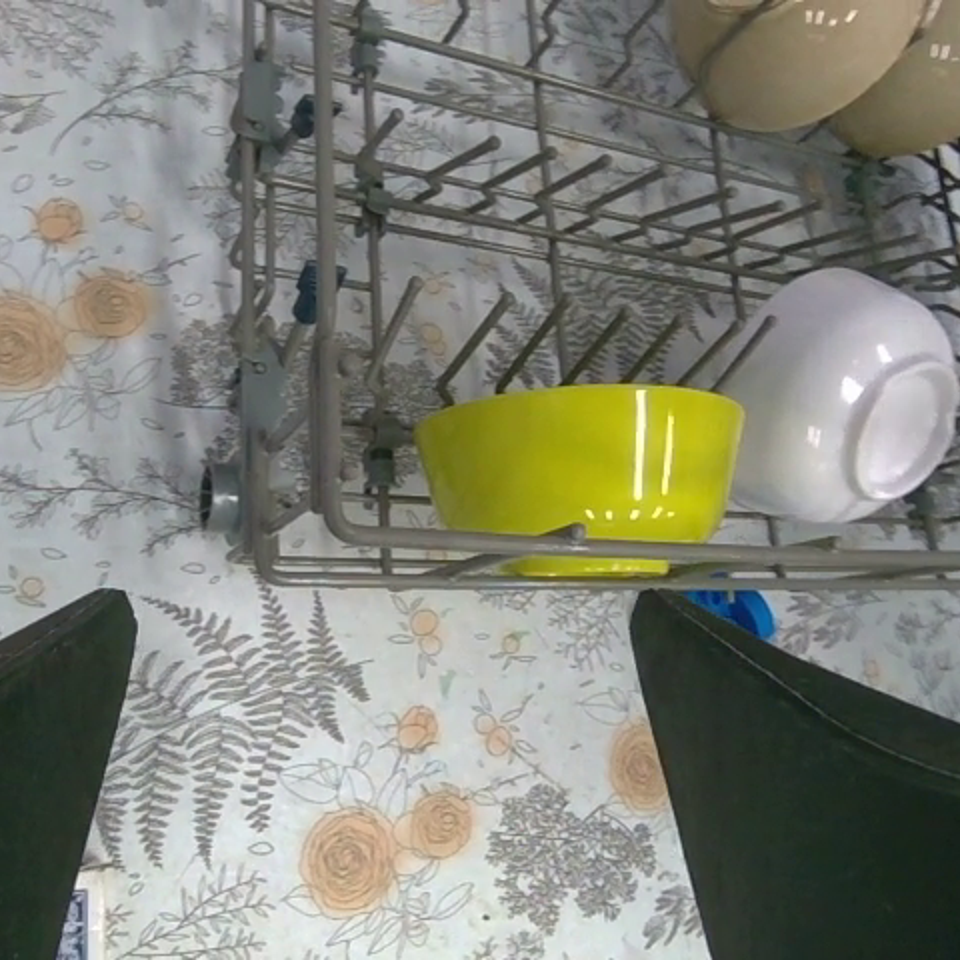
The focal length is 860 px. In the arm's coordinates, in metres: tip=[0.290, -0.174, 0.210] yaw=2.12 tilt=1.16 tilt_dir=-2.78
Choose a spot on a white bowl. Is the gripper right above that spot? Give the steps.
White bowl: at (847, 391)
Spot straight below the gripper: (187, 657)
Offset right in the image ≈ 0.217 m
Offset up in the image ≈ 0.098 m
Image right, in the arm's axes = (cos(yaw), sin(yaw)) = (cos(2.12), sin(2.12)) = (-0.522, 0.853)
Image up, in the arm's axes = (-sin(yaw), cos(yaw)) = (-0.853, -0.522)
Move = offset right * image right + offset up * image up = 0.217 * (-0.522, 0.853) + 0.098 * (-0.853, -0.522) = (-0.197, 0.134) m
Target = tip + move = (0.290, -0.174) + (-0.197, 0.134) = (0.093, -0.040) m
Distance to move = sqrt((-0.197)^2 + 0.134^2) = 0.238 m
Lined up (within 0.02 m)? 0.238 >= 0.02, so no
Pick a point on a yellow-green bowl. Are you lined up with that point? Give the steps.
Yellow-green bowl: at (579, 461)
Spot straight below the gripper: (187, 657)
Offset right in the image ≈ 0.087 m
Offset up in the image ≈ 0.052 m
Image right, in the arm's axes = (cos(yaw), sin(yaw)) = (cos(2.12), sin(2.12)) = (-0.522, 0.853)
Image up, in the arm's axes = (-sin(yaw), cos(yaw)) = (-0.853, -0.522)
Move = offset right * image right + offset up * image up = 0.087 * (-0.522, 0.853) + 0.052 * (-0.853, -0.522) = (-0.090, 0.047) m
Target = tip + move = (0.290, -0.174) + (-0.090, 0.047) = (0.200, -0.127) m
Distance to move = sqrt((-0.090)^2 + 0.047^2) = 0.102 m
Lined up (within 0.02 m)? 0.102 >= 0.02, so no
